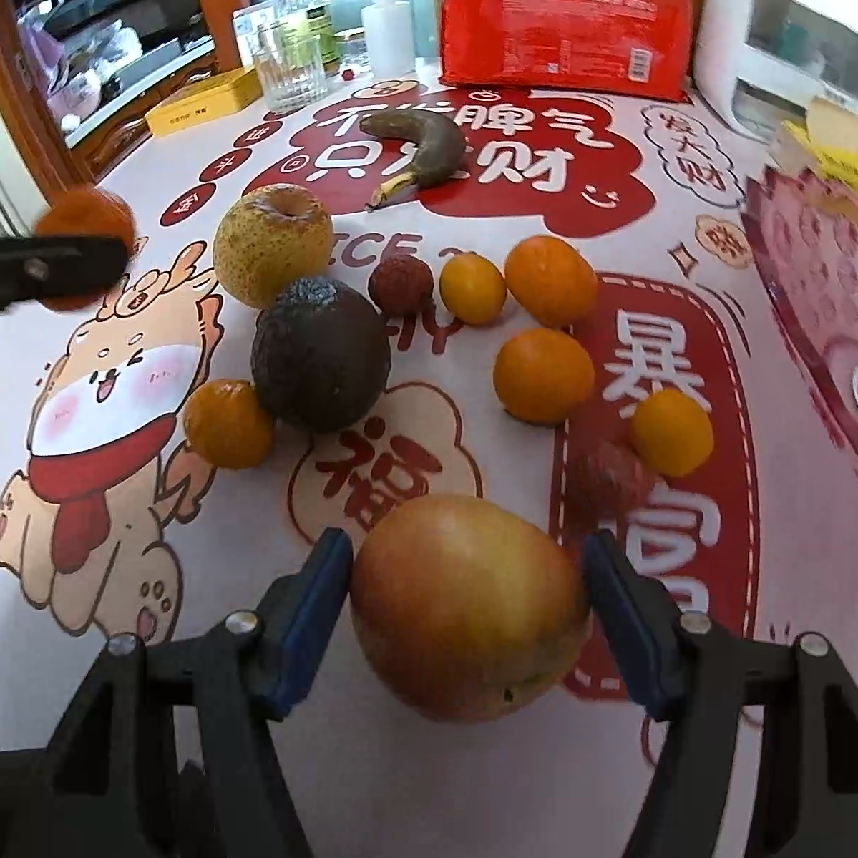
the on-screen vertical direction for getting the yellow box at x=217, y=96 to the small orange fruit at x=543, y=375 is down
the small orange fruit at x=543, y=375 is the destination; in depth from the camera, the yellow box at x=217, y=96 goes closer
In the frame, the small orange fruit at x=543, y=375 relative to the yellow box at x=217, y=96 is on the right.
